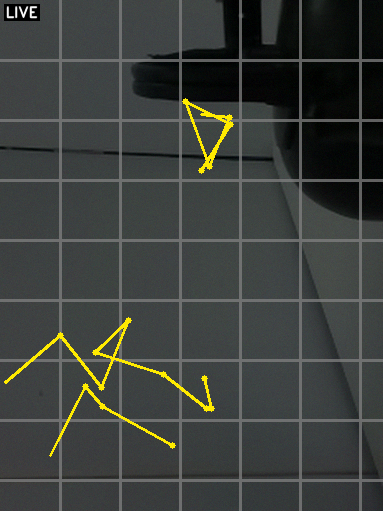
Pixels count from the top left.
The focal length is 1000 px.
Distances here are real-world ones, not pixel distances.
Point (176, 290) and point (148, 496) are 22 cm apart.
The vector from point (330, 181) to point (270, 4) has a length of 49 cm.
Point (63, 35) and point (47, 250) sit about 21 cm from each other.
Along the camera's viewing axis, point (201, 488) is 60 cm out.
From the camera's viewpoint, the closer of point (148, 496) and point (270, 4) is point (148, 496).
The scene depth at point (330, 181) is 46 cm.
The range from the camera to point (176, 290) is 78 cm.
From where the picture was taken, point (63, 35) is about 89 cm away.
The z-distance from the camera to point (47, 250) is 80 cm.
